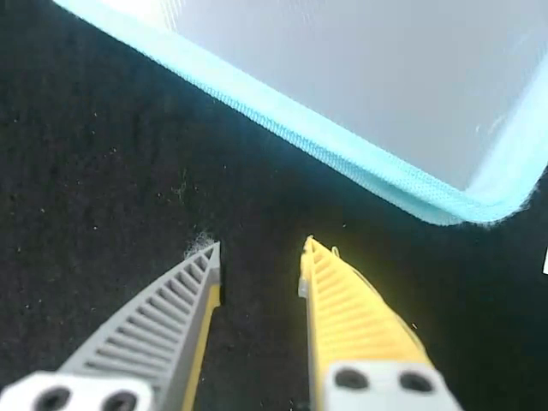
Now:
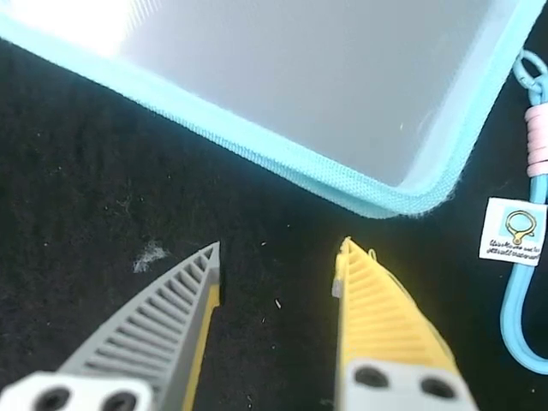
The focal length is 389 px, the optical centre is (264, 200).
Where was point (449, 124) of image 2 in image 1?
[522, 131]
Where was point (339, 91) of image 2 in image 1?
[407, 89]
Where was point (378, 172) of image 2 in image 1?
[442, 177]
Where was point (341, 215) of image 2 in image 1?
[400, 219]
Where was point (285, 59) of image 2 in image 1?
[353, 53]
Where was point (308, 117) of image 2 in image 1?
[373, 115]
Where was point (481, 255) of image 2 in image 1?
[544, 271]
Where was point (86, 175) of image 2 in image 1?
[141, 161]
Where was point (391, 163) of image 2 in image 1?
[457, 169]
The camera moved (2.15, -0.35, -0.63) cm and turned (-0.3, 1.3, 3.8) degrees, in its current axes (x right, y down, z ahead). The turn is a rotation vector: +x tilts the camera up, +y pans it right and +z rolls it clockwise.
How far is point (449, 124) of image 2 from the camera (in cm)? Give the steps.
In image 1: (522, 131)
Lens distortion: small
Without the rotation = (522, 131) rotated by (0.3, -1.3, -3.8) degrees = (505, 113)
Shift in x = 505 - 449 = 56 px
Pixels from centre = 505 - 264 = 241 px
Depth = (focal length · move right - pixels from centre · move ahead) / shift = (389 · 2.15 - 241 · (-0.63)) / 56 = (836.35 - (-151.83)) / 56 = 988.18 / 56 = 17.6 cm
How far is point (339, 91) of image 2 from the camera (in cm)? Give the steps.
In image 1: (407, 89)
Lens distortion: small
Without the rotation = (407, 89) rotated by (0.3, -1.3, -3.8) degrees = (390, 79)
Shift in x = 390 - 339 = 51 px
Pixels from centre = 390 - 264 = 126 px
Depth = (focal length · move right - pixels from centre · move ahead) / shift = (389 · 2.15 - 126 · (-0.63)) / 51 = (836.35 - (-79.38)) / 51 = 915.73 / 51 = 18.0 cm
